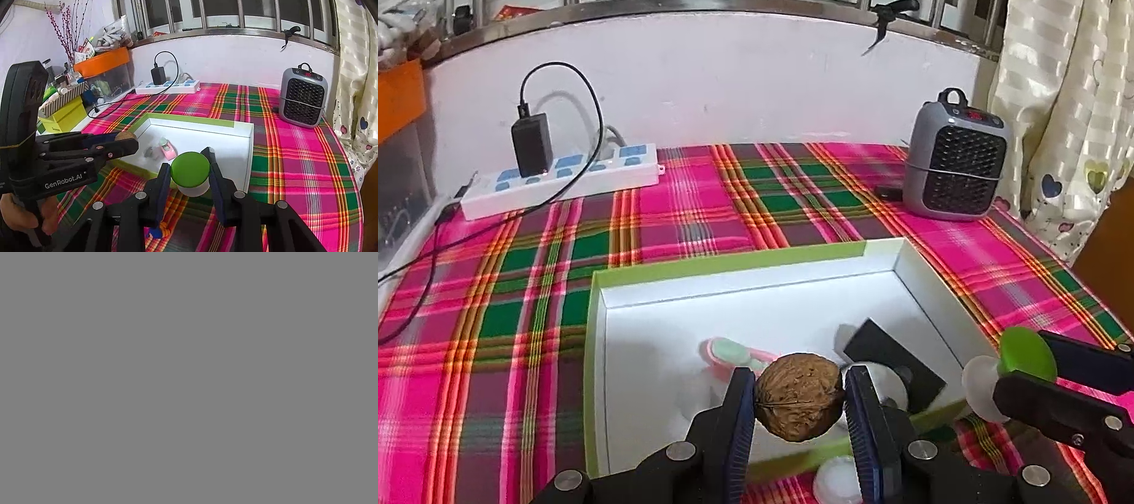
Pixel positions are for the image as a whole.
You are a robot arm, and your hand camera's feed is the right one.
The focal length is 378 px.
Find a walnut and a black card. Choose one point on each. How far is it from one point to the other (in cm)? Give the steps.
Walnut: pixel (798, 397), depth: about 10.8 cm
Black card: pixel (891, 357), depth: about 22.2 cm
Offset across the image: about 5.8 cm
Depth offset = 22.2 - 10.8 = 11.4 cm
Straight-line distance = sqrt(offset across the image^2 + depth offset^2) = sqrt(5.8^2 + 11.4^2) = 12.8 cm
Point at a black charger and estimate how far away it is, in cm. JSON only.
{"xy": [532, 144], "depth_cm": 32.5}
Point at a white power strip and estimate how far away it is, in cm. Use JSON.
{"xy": [561, 176], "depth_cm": 35.1}
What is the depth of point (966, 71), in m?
0.564
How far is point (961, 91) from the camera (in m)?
0.376
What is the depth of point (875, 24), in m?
0.471
